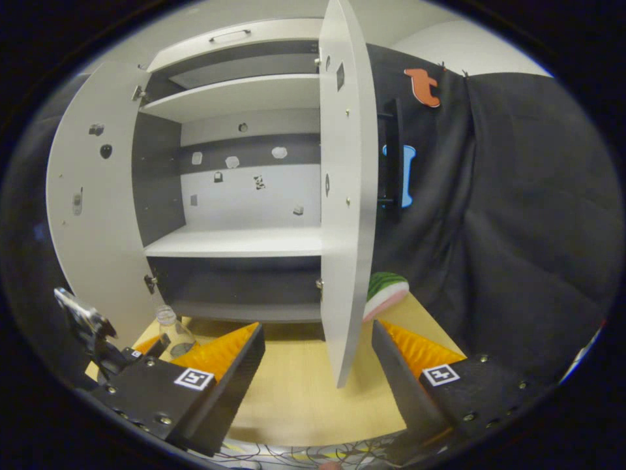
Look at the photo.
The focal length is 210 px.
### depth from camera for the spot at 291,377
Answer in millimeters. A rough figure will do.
450

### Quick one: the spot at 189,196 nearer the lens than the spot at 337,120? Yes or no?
no

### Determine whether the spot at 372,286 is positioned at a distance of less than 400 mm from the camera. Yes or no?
no

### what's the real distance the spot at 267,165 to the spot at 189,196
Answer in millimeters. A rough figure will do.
326

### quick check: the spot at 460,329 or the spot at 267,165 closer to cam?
spot at 267,165

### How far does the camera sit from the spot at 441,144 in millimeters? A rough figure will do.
724

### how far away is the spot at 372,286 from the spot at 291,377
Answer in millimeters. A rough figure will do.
420

